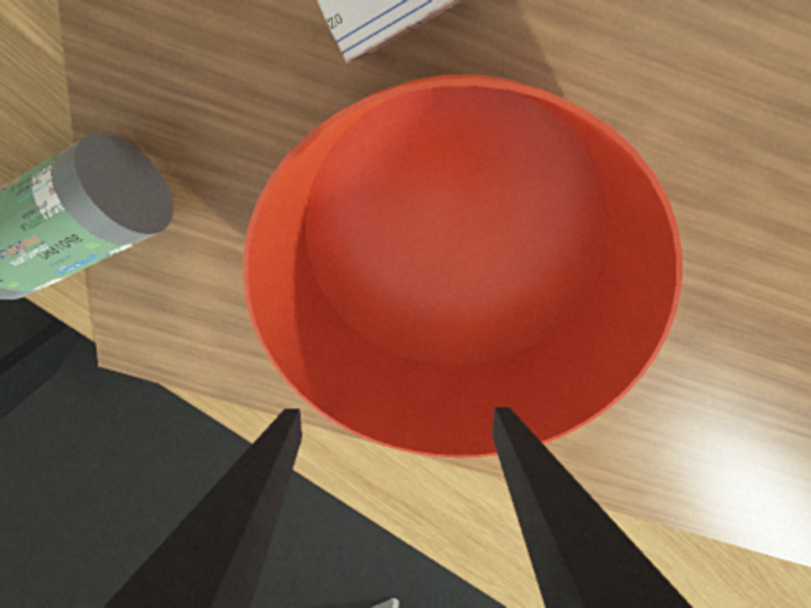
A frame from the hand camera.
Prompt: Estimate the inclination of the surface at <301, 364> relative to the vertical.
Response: 1°

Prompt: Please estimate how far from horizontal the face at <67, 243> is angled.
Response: 24°

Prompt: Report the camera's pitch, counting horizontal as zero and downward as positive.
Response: 58°

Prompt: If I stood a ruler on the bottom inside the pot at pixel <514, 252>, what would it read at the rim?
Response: 6.8 cm

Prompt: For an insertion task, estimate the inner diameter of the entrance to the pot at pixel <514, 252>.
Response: 17.1 cm

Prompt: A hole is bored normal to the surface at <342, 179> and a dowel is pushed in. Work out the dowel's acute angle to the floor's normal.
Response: 0°

